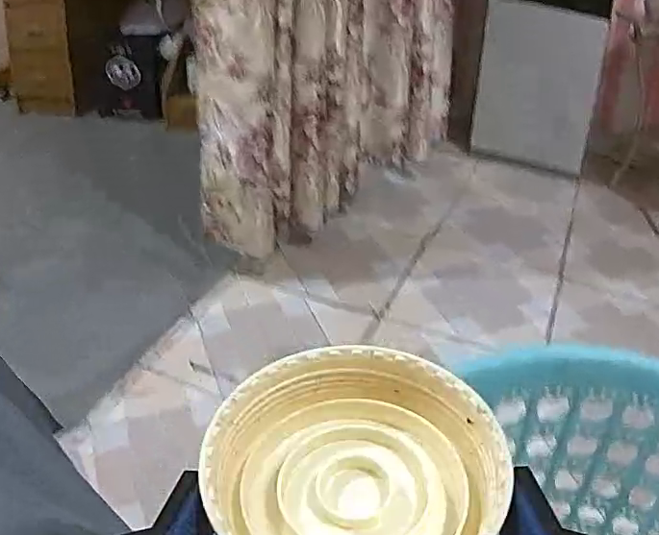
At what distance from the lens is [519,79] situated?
1599 millimetres

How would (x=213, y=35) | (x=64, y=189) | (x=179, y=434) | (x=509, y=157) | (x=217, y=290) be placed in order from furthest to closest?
(x=509, y=157), (x=64, y=189), (x=217, y=290), (x=213, y=35), (x=179, y=434)

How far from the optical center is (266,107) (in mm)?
1004

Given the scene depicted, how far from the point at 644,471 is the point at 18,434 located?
1.044 feet

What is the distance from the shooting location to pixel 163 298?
44.78 inches

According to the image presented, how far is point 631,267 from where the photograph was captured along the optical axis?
4.203 ft

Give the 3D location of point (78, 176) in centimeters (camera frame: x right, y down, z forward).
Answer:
(-73.6, -28.2, 163.2)

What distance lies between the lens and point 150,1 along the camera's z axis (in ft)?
6.435

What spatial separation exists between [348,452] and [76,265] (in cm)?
125.4

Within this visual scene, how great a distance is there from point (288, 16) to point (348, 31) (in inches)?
7.98

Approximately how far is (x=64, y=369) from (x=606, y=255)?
1.197 meters

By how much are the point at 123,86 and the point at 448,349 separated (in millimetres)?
1577

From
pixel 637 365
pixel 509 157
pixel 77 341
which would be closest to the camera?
pixel 637 365

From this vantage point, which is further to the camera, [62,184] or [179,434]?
[62,184]

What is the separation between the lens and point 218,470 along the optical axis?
0.107 meters

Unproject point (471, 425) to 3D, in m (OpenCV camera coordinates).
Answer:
(0.029, 0.032, 0.115)

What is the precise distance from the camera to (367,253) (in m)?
1.278

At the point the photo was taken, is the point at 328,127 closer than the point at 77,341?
No

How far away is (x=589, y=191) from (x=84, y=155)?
1.550 m

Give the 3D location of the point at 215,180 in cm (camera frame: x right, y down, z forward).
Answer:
(-21.0, -16.3, 107.7)

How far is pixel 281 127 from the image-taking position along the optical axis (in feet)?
3.484

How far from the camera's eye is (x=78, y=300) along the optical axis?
3.700 ft

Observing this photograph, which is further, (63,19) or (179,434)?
(63,19)
